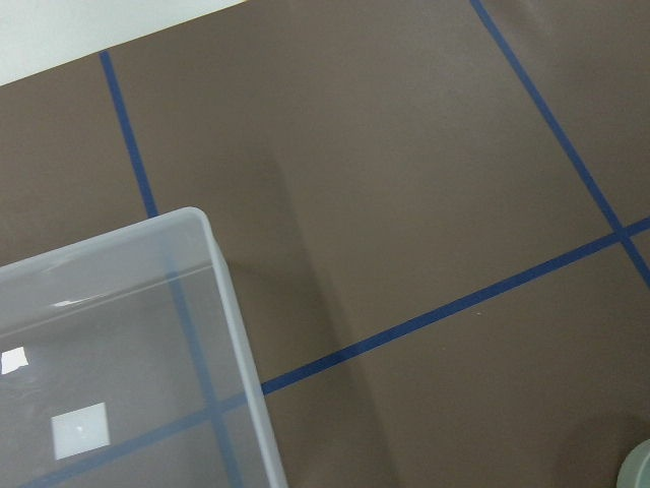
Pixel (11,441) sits 36.8 cm from the camera.
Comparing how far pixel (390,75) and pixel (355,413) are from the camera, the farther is pixel (390,75).
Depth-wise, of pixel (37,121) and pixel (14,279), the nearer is pixel (14,279).
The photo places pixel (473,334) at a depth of 39.6 cm.
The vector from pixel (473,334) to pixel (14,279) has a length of 37.1 cm.
